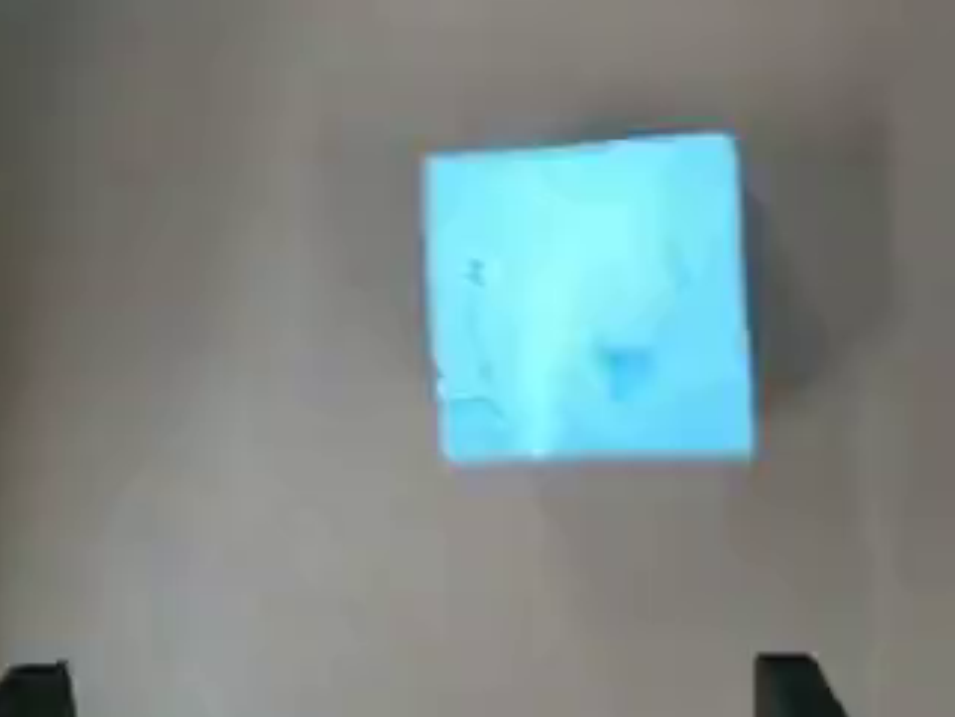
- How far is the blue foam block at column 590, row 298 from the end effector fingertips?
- roughly 8.1 cm
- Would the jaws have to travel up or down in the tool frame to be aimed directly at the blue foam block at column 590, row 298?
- up
